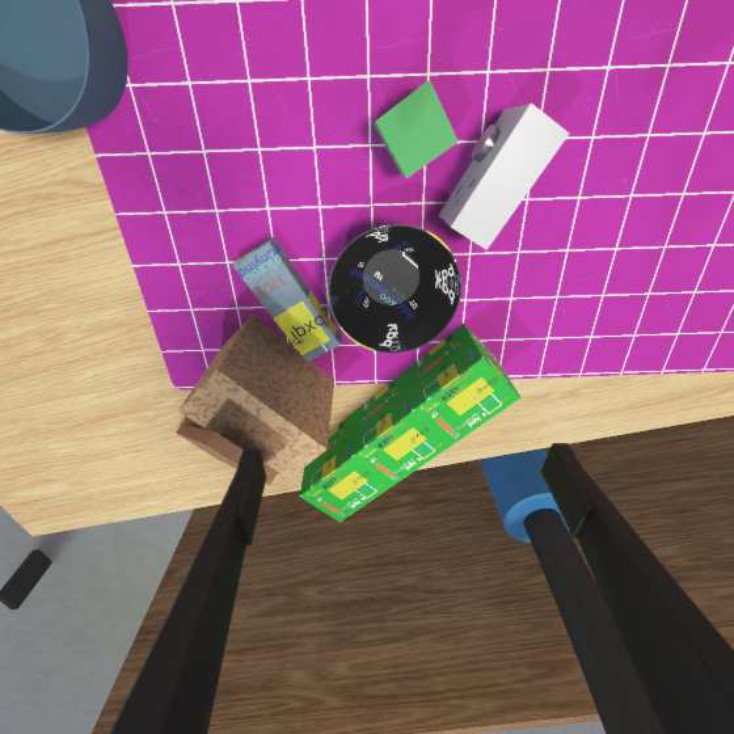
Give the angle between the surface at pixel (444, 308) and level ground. 59°
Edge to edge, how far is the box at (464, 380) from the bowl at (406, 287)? 2.7 centimeters
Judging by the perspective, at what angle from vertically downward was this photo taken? 30°
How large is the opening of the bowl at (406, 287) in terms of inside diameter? 10.1 centimeters
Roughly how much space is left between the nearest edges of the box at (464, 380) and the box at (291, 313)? 7.0 centimeters
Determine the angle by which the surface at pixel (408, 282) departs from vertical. 90°
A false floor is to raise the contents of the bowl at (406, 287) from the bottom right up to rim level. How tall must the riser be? 4.2 centimeters
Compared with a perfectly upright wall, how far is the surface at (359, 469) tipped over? 90°
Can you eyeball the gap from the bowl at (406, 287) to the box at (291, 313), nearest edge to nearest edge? 2.5 centimeters
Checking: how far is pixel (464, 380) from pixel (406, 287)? 9.6 centimeters
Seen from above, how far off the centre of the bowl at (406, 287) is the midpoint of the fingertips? 1.1 centimeters
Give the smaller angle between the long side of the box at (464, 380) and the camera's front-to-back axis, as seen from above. 47°
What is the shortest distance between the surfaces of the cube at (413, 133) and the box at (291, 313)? 11.1 centimeters
